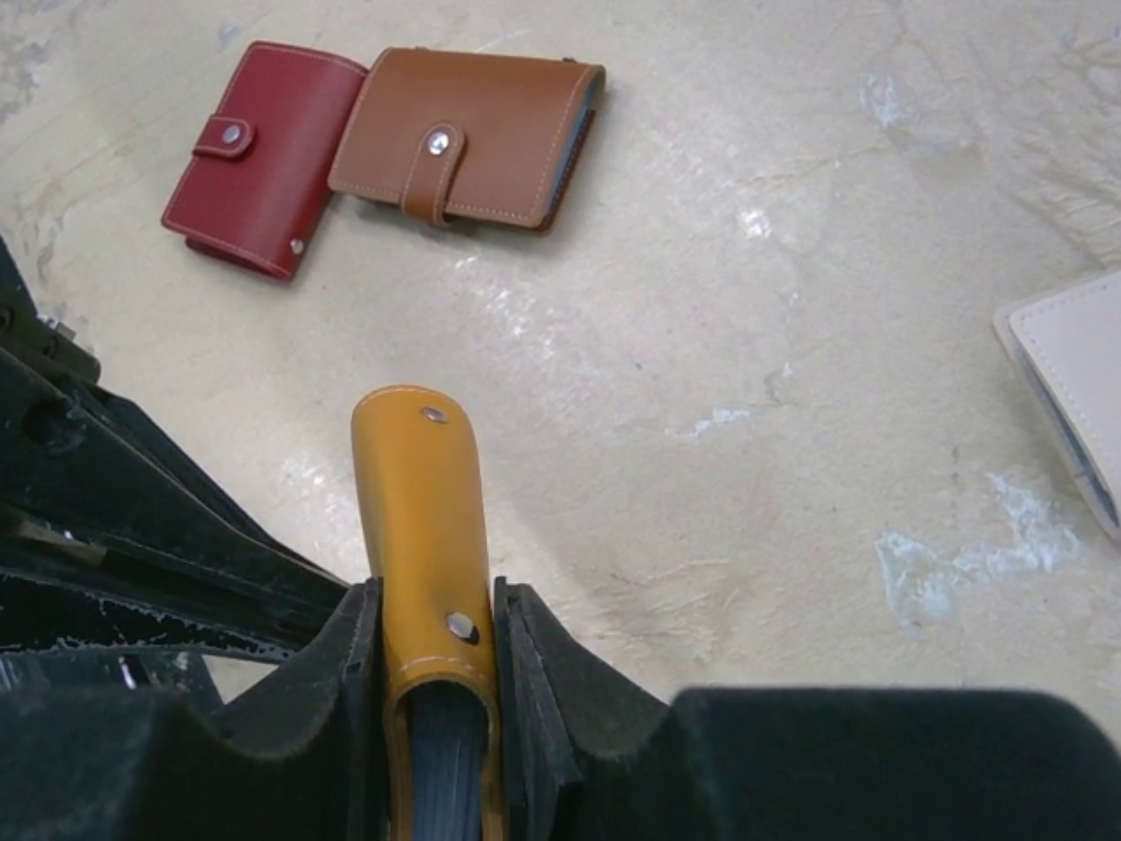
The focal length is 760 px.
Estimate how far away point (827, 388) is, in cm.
26.6
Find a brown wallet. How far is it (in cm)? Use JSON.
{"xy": [468, 127], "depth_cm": 31.7}
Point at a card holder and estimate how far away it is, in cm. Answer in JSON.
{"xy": [1092, 337], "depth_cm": 22.1}
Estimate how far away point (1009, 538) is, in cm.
23.7
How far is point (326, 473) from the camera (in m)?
0.333
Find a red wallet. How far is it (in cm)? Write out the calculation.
Location: (251, 193)
Opposite edges: (222, 258), (316, 50)
Size in pixels = sqrt((316 - 222)^2 + (258 - 50)^2) = 228 px
Actual size: about 10.7 cm
Depth = focal length * actual size / size in pixels = 760 * 10.7 / 228 = 35.7 cm
